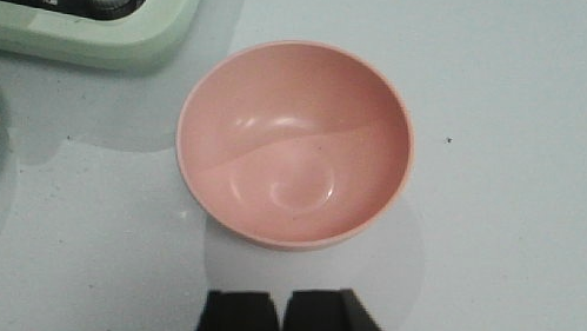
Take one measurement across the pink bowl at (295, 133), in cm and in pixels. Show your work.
Physical size ≈ 12.8 cm
Edges: (218, 220), (370, 67)
Size in the image = √((370 − 218)² + (220 − 67)²) = 216 px
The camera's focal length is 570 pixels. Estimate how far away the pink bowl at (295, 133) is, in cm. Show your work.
Distance = focal length × physical size / size in the image = 570 × 12.8 / 216 = 33.8 cm
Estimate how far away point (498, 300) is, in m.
0.33
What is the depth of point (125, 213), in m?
0.36
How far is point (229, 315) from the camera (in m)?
0.10
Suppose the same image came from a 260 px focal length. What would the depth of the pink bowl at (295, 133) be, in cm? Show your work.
Distance = focal length × physical size / size in the image = 260 × 12.8 / 216 = 15.4 cm
